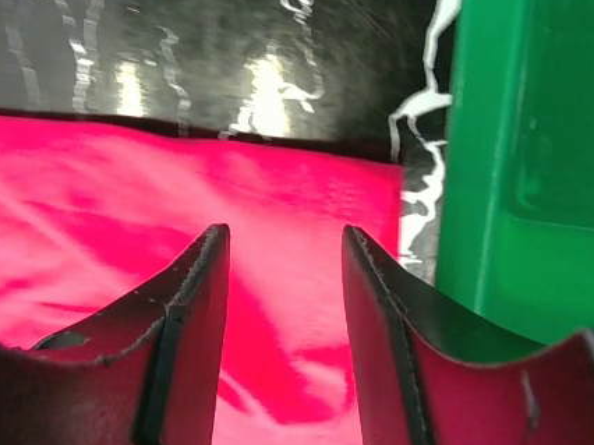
Q: How far ahead of the fingertips is the green tray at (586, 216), measured along the gripper's pointing direction?
A: Roughly 1.1 centimetres.
Q: Along the approach vector, what's the offset from the TCP to the pink cloth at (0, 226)?
A: Roughly 5.4 centimetres.
Q: Tell me which way, left or right, the TCP should go for the pink cloth.
A: Left.
Q: What lateral offset do the fingertips have to make up to be aligned with the green tray?
A: 9.1 centimetres to the right.
